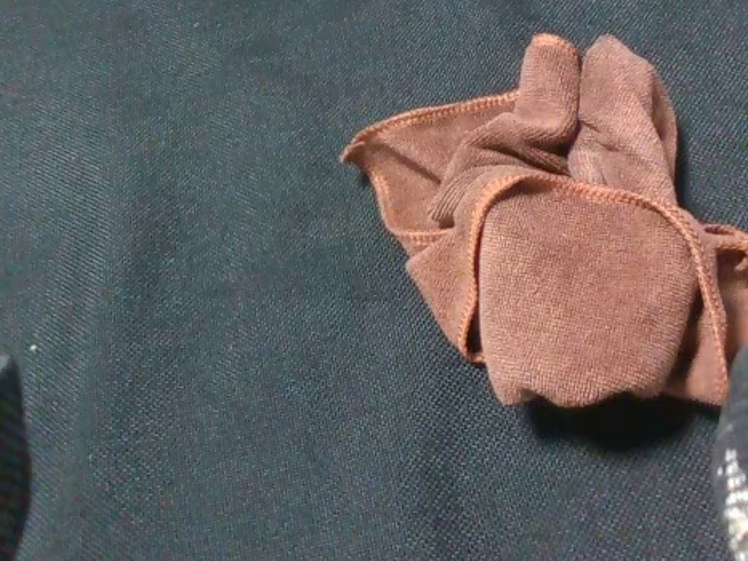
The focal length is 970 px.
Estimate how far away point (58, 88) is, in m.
0.483
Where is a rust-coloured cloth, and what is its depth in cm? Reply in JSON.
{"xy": [572, 226], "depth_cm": 34.5}
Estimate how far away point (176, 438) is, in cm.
37.7
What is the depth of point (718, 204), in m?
0.392
